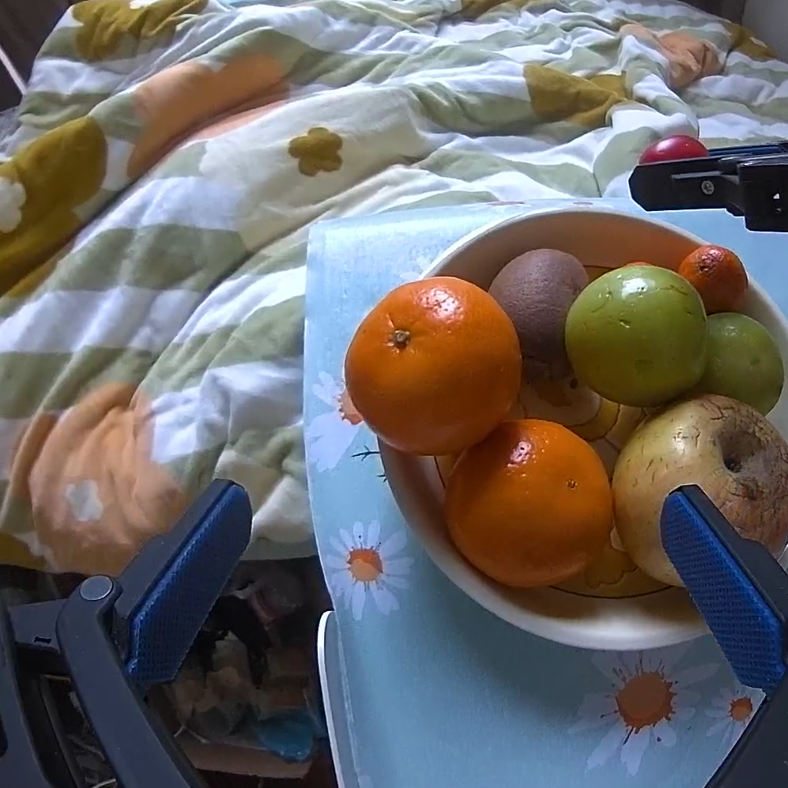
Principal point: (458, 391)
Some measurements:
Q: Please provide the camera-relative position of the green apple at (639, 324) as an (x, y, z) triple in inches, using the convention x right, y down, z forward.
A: (2.4, -0.3, 6.2)
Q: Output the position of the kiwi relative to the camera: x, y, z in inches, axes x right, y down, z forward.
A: (1.3, -1.0, 7.8)
